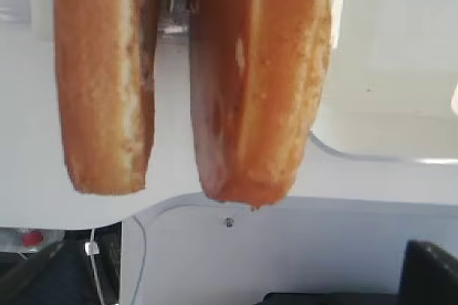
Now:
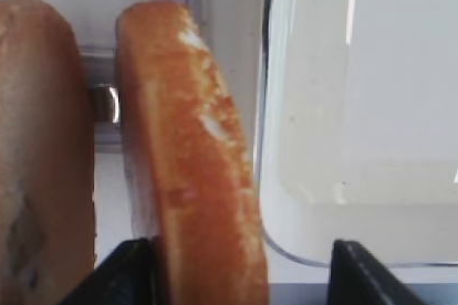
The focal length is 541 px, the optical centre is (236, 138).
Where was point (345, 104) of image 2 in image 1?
[377, 13]
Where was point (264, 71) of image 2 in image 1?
out of view
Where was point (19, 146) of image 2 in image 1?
out of view
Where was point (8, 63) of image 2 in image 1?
out of view
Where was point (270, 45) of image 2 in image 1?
out of view
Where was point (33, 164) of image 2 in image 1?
out of view
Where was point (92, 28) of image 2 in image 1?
out of view
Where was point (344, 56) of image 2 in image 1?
out of view
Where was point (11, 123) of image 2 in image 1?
out of view
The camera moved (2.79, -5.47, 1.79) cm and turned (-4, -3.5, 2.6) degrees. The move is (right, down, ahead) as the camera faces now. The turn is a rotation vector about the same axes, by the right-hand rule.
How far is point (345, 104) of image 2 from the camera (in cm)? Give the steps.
Same point in image 1: (377, 13)
Lens distortion: small
Corrected for the turn = (377, 13) rotated by (4, 3.5, -2.6) degrees = (409, -37)
Shift in y = -37 - 104 = -141 px
Pixels from centre = -37 - 138 = -175 px
Depth = (focal length * move down - pixels from centre * move ahead) / shift = (541 * (-5.47) - (-175) * 1.79) / (-141) = (-2959.27 - (-313.25)) / (-141) = -2646.02 / (-141) = 18.8 cm
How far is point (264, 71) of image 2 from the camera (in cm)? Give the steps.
Same point in image 1: out of view, so can't triangulate
Depth: about 17.8 cm
